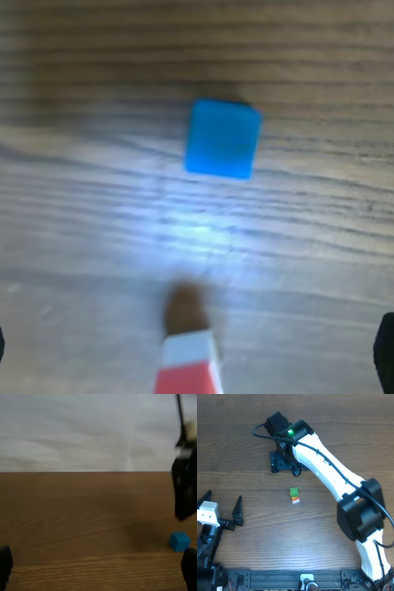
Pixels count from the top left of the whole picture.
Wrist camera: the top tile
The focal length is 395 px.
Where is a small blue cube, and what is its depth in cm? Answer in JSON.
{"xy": [222, 137], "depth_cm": 14.7}
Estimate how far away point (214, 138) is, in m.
0.15
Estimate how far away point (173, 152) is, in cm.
17.7
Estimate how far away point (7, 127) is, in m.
0.17
